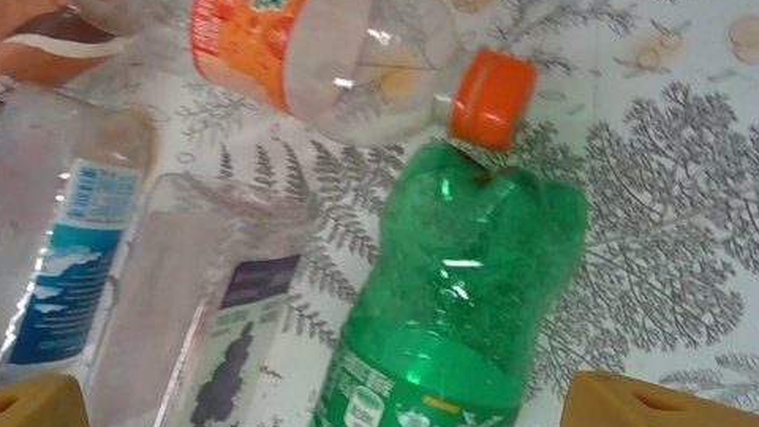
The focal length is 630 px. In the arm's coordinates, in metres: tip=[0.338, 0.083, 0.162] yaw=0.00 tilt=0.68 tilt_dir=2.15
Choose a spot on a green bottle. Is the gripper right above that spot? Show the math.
Green bottle: at (483, 244)
Spot straight below the gripper: (457, 326)
Offset right in the picture ~ 0.008 m
Offset up in the picture ~ 0.023 m
Picture right, in the arm's axes = (cos(yaw), sin(yaw)) = (cos(0.00), sin(0.00)) = (1.000, 0.000)
Picture up, in the arm's axes = (-sin(yaw), cos(yaw)) = (0.000, 1.000)
Move = offset right * picture right + offset up * picture up = 0.008 * (1.000, 0.000) + 0.023 * (0.000, 1.000) = (0.008, 0.023) m
New position = tip + move = (0.338, 0.083) + (0.008, 0.023) = (0.346, 0.106) m
Length of the move = sqrt(0.008**2 + 0.023**2) = 0.024 m
Lined up (within 0.02 m)? 0.024 >= 0.02, so no
